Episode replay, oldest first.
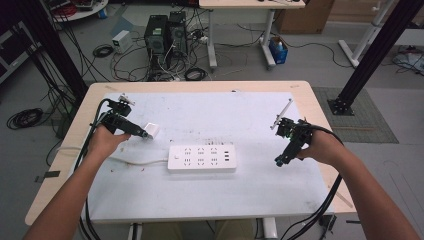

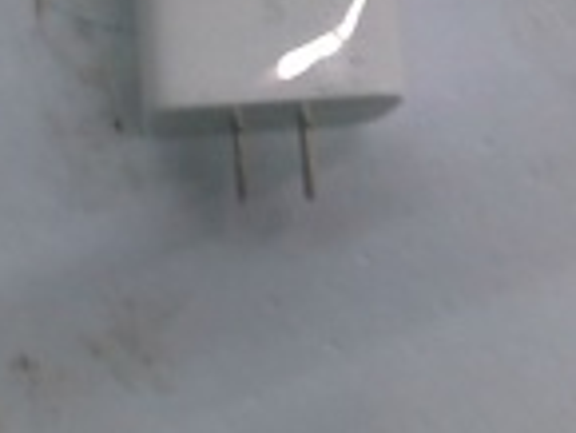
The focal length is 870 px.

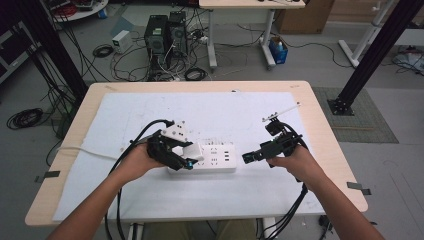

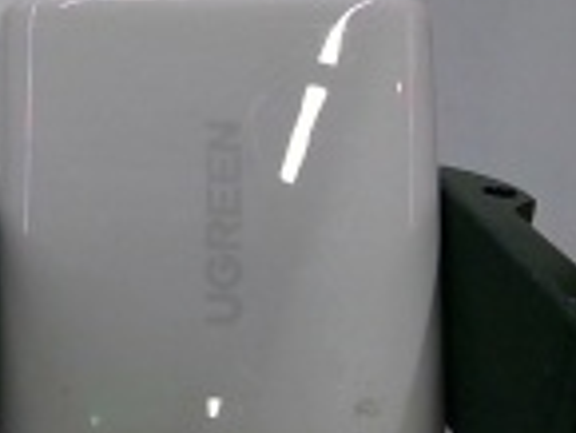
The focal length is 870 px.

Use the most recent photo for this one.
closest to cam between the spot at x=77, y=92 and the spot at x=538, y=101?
the spot at x=77, y=92

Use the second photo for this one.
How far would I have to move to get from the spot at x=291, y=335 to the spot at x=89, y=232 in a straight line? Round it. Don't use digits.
five centimetres

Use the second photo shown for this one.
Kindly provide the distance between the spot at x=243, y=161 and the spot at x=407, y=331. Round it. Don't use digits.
five centimetres

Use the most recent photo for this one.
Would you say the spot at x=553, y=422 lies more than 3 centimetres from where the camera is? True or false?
true

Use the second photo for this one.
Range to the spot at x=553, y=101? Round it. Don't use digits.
nineteen centimetres

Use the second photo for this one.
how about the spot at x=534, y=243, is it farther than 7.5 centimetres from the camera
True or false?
true

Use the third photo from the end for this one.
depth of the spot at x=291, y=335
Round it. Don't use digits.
eighteen centimetres

